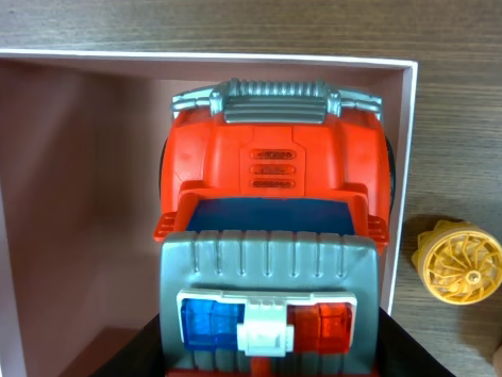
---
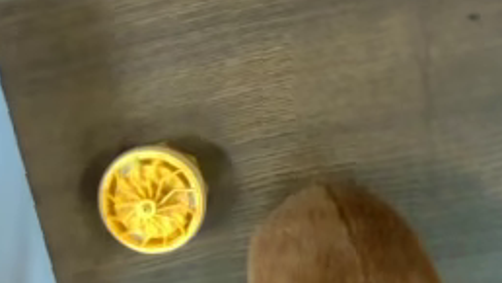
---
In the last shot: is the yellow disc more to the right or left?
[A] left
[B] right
A
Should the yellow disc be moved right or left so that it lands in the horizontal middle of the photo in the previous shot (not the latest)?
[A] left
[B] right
A
